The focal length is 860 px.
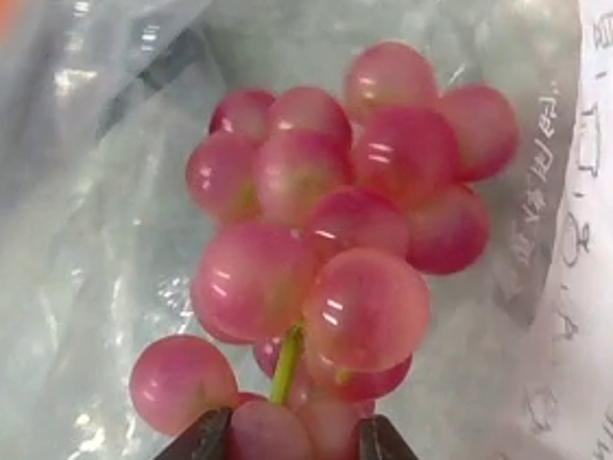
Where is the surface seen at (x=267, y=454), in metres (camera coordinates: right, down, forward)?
(-0.006, 0.035, 0.130)

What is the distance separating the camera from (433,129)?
0.521ft

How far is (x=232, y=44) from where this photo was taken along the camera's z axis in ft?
0.864

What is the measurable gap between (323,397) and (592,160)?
8.1cm

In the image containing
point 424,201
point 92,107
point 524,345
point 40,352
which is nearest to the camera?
point 424,201

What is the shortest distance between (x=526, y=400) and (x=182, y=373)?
0.086 meters

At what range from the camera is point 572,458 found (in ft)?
0.606

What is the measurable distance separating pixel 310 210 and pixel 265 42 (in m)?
0.111

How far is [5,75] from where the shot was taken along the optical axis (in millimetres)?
240

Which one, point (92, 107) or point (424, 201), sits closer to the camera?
point (424, 201)

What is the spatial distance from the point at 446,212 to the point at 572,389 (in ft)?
0.187

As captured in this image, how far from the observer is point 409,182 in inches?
6.13

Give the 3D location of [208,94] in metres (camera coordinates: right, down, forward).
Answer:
(-0.030, -0.041, 0.269)

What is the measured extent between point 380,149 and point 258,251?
0.106 ft

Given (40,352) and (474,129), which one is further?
(40,352)

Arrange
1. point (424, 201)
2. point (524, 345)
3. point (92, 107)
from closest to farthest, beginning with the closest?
point (424, 201)
point (524, 345)
point (92, 107)

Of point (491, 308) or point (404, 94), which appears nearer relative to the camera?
point (404, 94)

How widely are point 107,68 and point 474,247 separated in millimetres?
141

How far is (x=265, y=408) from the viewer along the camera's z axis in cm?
13.6

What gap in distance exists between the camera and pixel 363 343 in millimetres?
131

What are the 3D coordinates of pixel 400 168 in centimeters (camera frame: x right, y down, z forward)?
(1.7, -1.1, 15.6)

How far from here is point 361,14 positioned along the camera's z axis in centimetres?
22.7

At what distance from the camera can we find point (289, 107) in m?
0.174
